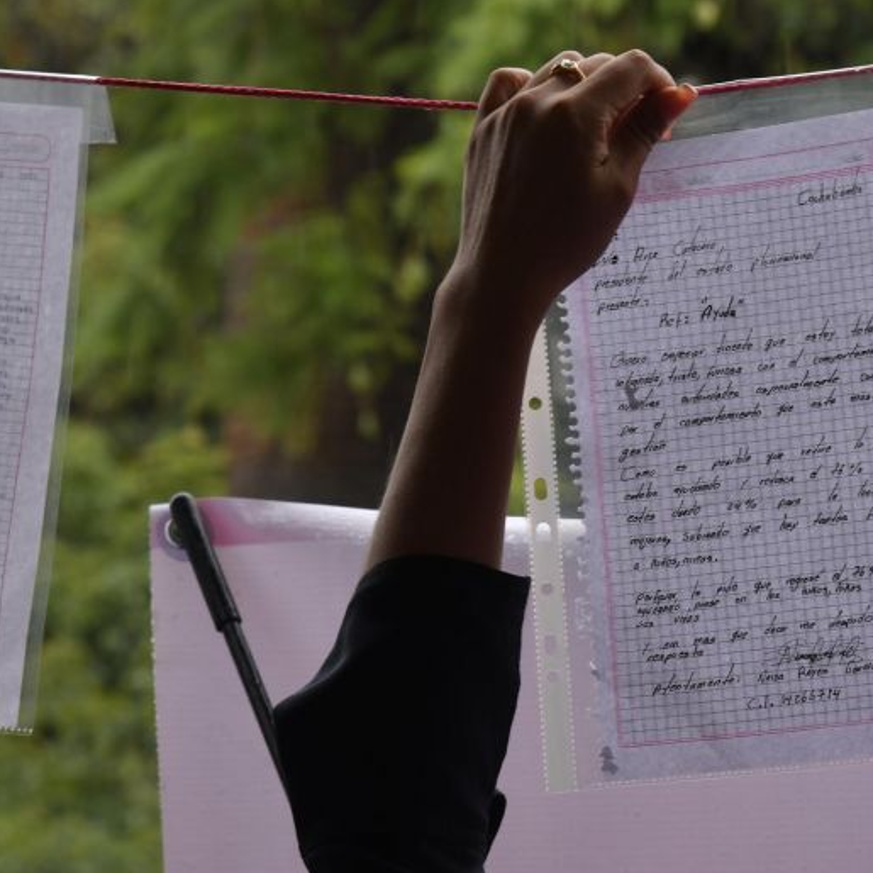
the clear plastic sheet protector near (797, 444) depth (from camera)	41 inches
